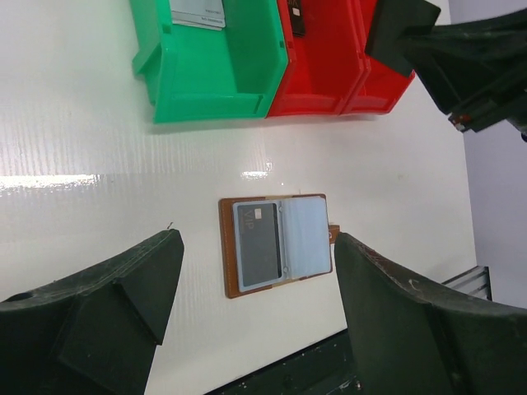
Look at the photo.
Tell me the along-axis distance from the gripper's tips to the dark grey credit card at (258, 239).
10.8 centimetres
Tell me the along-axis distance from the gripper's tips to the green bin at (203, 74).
22.9 centimetres
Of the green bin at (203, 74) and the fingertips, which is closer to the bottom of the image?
The fingertips
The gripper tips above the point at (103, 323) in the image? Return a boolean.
True
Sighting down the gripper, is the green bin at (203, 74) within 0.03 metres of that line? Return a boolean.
False
